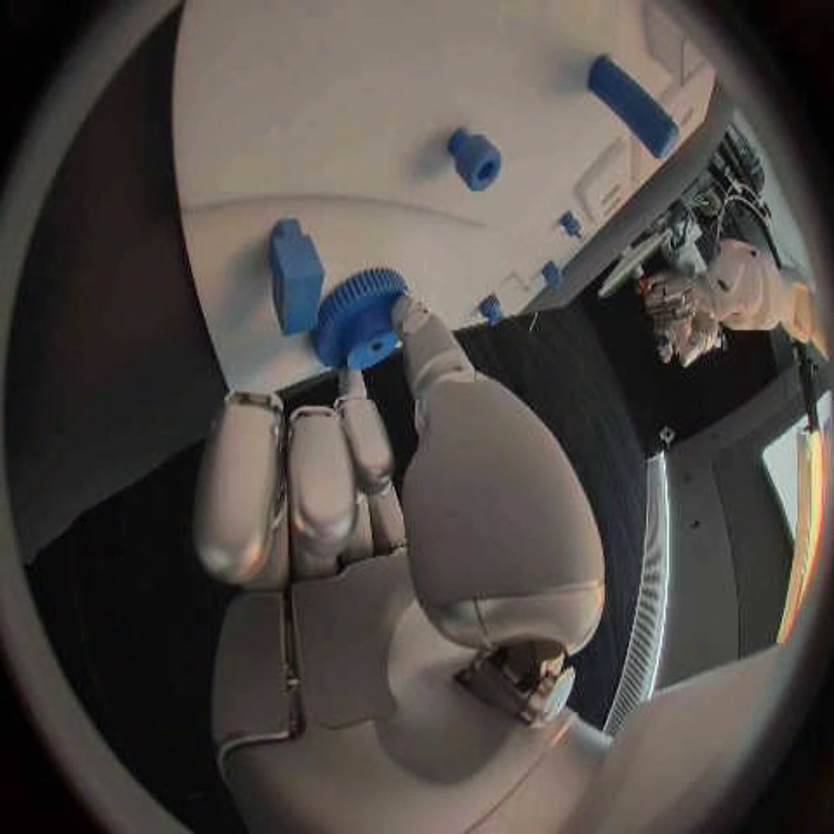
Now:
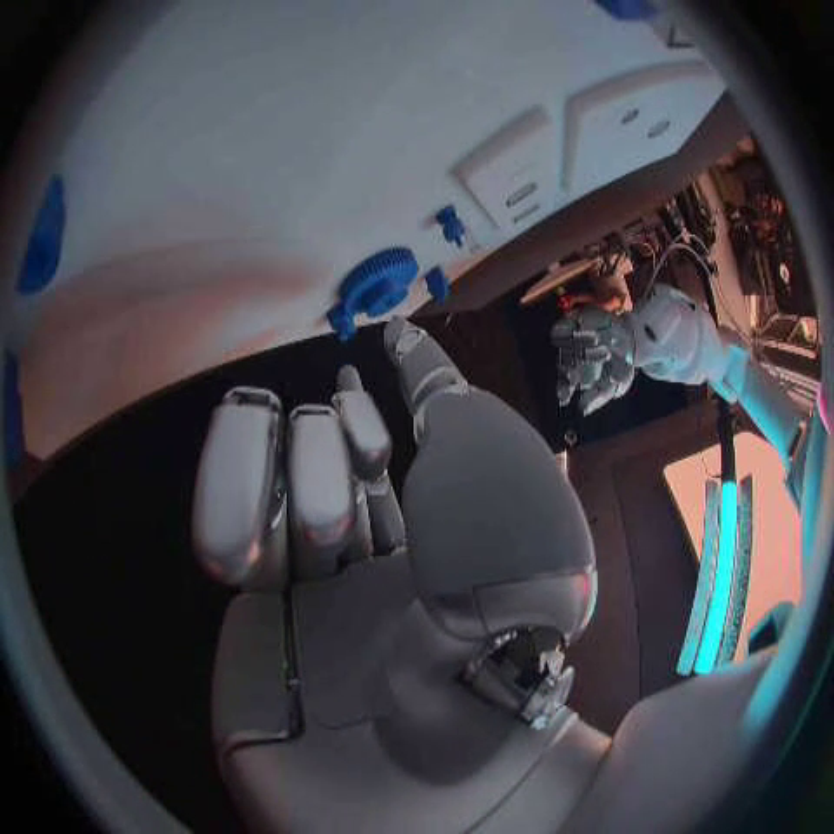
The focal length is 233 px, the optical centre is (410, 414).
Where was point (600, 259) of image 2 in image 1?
[669, 231]
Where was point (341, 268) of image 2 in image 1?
[503, 262]
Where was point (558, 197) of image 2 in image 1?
[632, 187]
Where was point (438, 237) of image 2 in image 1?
[561, 235]
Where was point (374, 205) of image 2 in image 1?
[534, 214]
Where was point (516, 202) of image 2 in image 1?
[607, 200]
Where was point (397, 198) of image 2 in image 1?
[545, 209]
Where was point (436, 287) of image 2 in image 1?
[553, 276]
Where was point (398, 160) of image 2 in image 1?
[553, 185]
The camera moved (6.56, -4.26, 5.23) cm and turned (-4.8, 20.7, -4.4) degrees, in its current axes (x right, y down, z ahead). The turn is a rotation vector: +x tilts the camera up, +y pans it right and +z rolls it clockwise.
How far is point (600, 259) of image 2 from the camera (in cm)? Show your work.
In image 1: (669, 231)
Lens distortion: too large to triangulate
Depth by eye ~ 97.1 cm
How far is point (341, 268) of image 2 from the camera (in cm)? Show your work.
In image 1: (503, 262)
Lens distortion: too large to triangulate
Depth by eye ~ 13.2 cm
